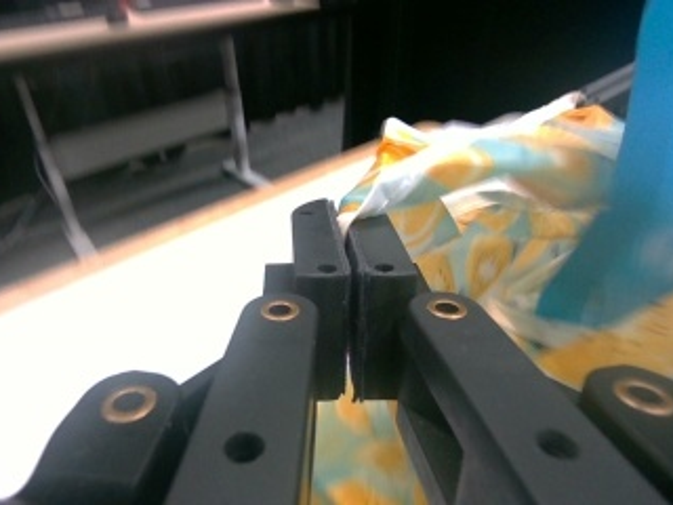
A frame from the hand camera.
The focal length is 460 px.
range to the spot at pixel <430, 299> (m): 0.082
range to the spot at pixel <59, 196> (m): 1.486
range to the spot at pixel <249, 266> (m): 0.428
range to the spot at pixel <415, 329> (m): 0.077
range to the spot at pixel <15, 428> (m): 0.278
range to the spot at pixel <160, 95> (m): 1.746
